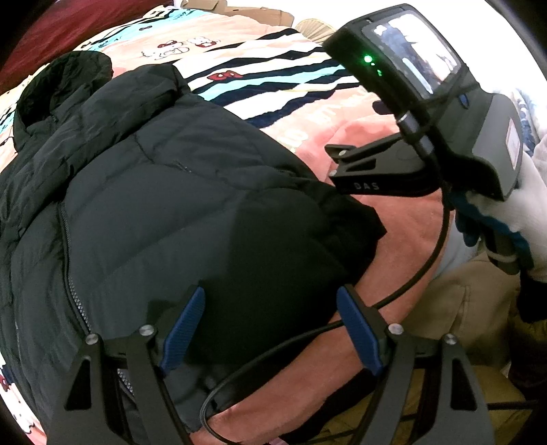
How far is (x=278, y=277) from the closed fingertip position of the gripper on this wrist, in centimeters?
0.8

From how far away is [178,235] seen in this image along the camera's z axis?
0.136 metres

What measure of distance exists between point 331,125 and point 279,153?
0.141 m

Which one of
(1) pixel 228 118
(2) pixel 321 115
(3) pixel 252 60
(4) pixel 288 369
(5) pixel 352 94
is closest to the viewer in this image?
(4) pixel 288 369

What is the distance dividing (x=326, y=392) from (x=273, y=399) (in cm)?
4.9

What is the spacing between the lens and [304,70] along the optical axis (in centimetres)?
41.0

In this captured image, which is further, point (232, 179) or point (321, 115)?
point (321, 115)

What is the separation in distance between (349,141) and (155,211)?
27.2 centimetres

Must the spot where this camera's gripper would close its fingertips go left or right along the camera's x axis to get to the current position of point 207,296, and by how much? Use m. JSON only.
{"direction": "left", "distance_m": 0.038}

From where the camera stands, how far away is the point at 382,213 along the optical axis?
0.683 ft

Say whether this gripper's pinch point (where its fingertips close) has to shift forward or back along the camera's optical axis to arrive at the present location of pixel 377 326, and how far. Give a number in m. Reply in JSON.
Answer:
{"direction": "back", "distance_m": 0.059}

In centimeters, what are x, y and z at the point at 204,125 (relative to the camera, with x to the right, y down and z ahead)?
(-7.6, -12.1, 21.2)

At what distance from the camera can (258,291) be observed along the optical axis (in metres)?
0.128

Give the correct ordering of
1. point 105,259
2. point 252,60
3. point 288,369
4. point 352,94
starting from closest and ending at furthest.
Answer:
point 105,259, point 288,369, point 352,94, point 252,60

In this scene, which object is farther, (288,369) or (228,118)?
(228,118)

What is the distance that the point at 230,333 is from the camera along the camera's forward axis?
0.116 metres

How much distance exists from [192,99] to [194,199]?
7.89 inches

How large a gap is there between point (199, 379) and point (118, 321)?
0.065 meters

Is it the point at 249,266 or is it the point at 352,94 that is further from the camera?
the point at 352,94

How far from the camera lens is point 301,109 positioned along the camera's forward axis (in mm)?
308

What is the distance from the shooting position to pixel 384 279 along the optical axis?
0.579ft

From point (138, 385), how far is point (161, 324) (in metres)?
0.034

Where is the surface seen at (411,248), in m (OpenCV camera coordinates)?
(0.149, 0.019, 0.185)

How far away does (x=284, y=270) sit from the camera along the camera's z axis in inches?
5.35

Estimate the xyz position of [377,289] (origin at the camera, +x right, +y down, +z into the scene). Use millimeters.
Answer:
(101, 55, 174)

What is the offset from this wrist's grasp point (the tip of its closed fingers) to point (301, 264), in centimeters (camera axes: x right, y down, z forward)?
(2.1, -1.2, 0.9)

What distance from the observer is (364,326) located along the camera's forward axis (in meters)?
0.074
